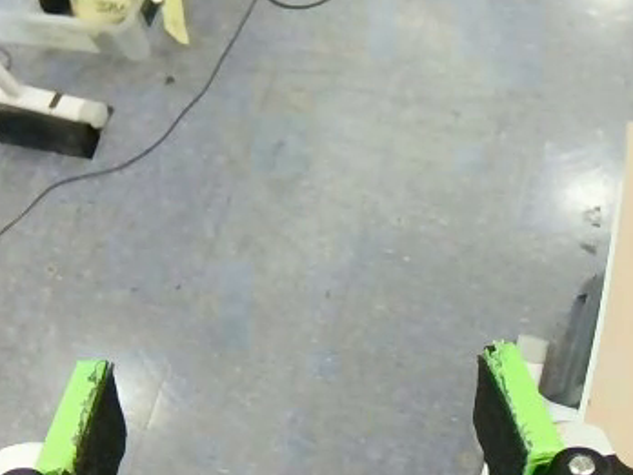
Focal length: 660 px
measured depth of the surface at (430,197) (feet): 4.4
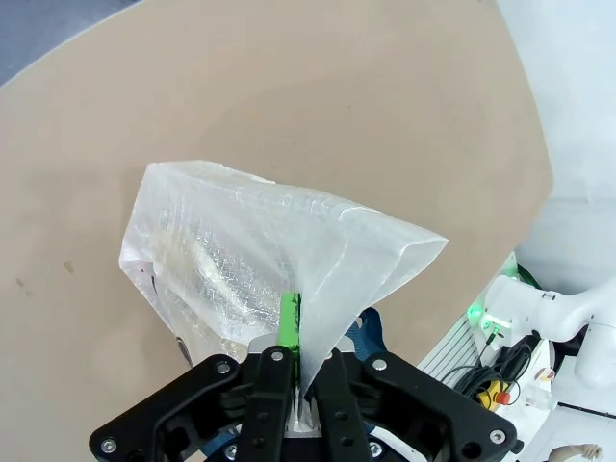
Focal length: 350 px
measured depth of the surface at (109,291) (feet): 1.0
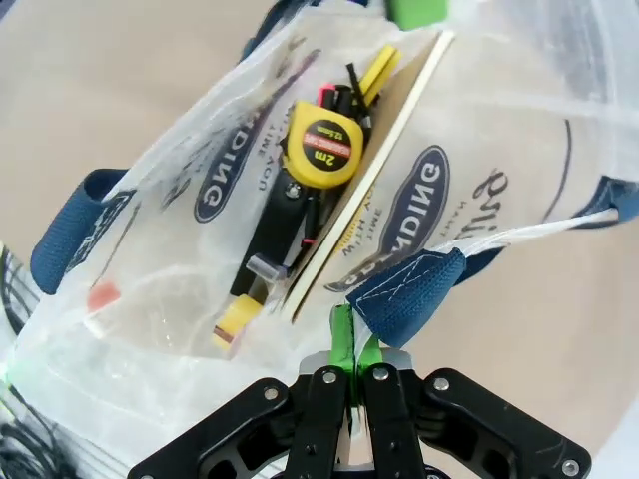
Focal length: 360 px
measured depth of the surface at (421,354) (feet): 1.3
